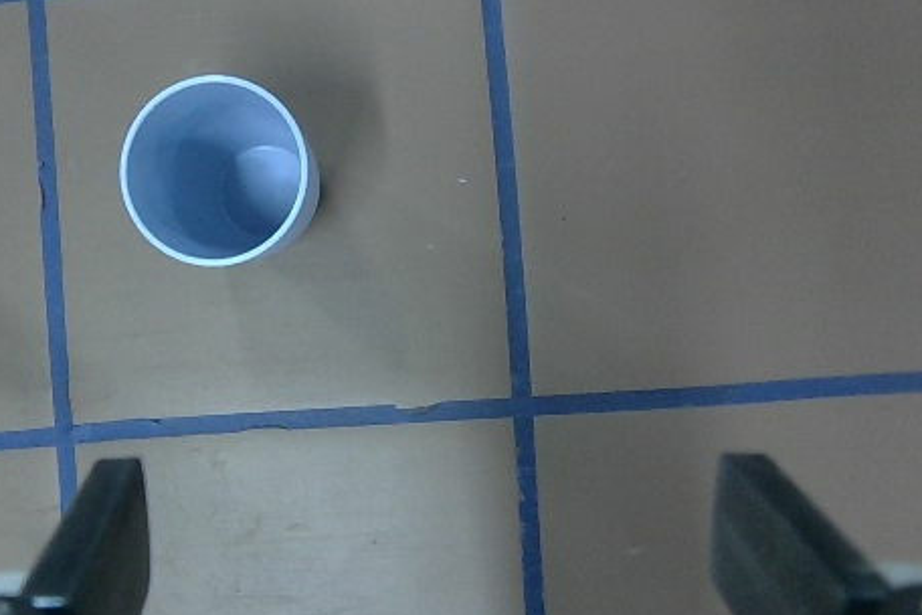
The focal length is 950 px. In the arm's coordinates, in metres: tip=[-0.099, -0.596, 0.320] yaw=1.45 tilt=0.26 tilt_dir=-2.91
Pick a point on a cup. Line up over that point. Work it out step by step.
Cup: at (219, 187)
Spot straight below the gripper: (458, 348)
Gap right in the picture ≈ -0.121 m
Gap up in the picture ≈ 0.083 m
Picture right, in the arm's axes = (cos(yaw), sin(yaw)) = (cos(1.45), sin(1.45)) = (0.121, 0.993)
Picture up, in the arm's axes = (-sin(yaw), cos(yaw)) = (-0.993, 0.121)
Move = gap right × picture right + gap up × picture up = -0.121 × (0.121, 0.993) + 0.083 × (-0.993, 0.121) = (-0.097, -0.110) m
Target = tip + move = (-0.099, -0.596) + (-0.097, -0.110) = (-0.196, -0.706) m
Distance to move = √((-0.097)² + (-0.110)²) = 0.147 m
Lined up to begin with (within 0.02 m)? 0.147 ≥ 0.02, so no
